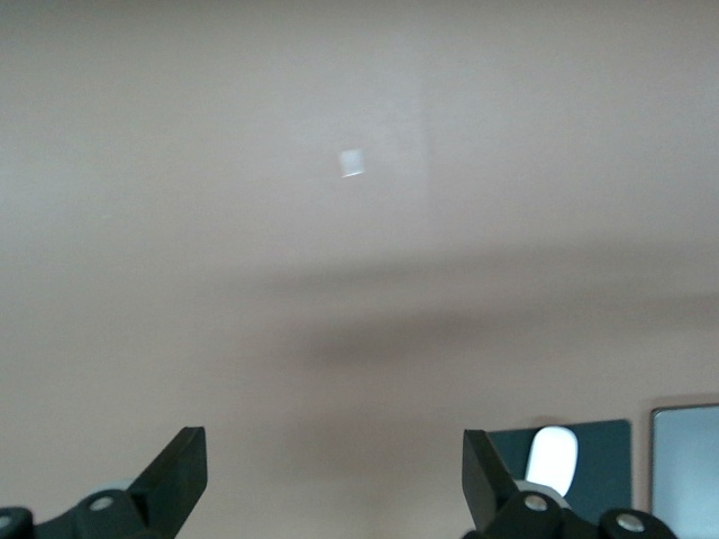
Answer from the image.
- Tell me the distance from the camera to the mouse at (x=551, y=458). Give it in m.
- 0.579 meters.
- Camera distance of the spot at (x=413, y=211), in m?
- 0.544 meters.
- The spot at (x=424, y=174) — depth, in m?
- 0.535 meters.
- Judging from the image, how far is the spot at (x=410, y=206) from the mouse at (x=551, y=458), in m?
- 0.386 meters.
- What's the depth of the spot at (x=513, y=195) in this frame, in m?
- 0.535 meters.
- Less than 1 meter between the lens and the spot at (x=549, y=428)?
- Yes.
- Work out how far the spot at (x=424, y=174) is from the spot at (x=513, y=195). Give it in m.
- 0.114 meters.
